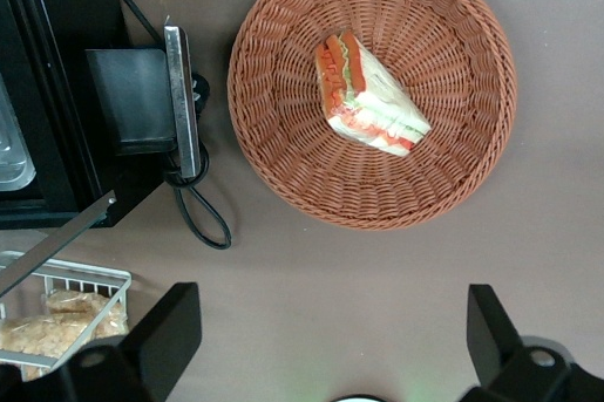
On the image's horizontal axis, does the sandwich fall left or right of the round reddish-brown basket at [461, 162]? left
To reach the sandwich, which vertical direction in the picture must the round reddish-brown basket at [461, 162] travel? up
